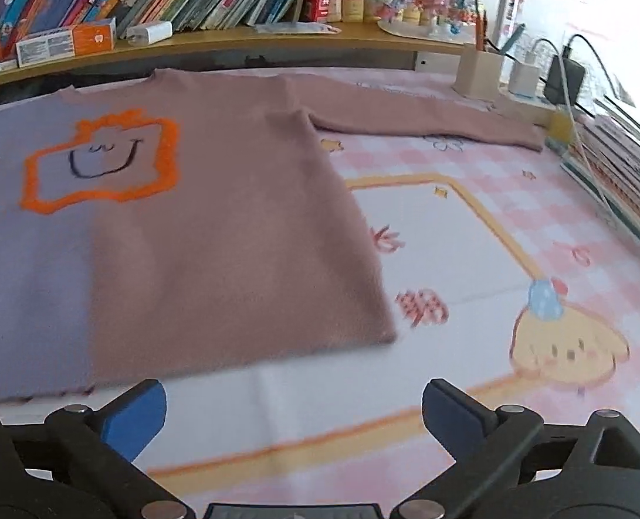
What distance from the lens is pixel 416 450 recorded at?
184 mm

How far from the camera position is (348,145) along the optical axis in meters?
0.399

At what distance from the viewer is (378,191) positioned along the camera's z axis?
343mm

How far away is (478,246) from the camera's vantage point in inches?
11.92

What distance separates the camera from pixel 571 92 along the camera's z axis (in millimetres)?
494

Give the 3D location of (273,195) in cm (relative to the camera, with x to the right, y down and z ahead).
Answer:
(-3.3, -4.6, 31.1)

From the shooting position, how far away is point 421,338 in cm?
23.5

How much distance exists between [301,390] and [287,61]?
28.49 inches

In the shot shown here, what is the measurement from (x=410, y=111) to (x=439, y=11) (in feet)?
0.982

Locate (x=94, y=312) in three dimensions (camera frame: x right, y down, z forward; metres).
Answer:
(-0.123, 0.028, 0.216)

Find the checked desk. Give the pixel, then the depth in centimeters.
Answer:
(483,242), 30.8 centimeters

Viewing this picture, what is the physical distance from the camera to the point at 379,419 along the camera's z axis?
0.640 ft

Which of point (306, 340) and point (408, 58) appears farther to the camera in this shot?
point (408, 58)

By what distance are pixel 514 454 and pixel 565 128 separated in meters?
0.511

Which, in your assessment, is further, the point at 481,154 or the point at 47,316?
the point at 481,154

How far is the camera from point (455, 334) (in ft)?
0.783

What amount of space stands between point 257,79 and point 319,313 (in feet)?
1.166
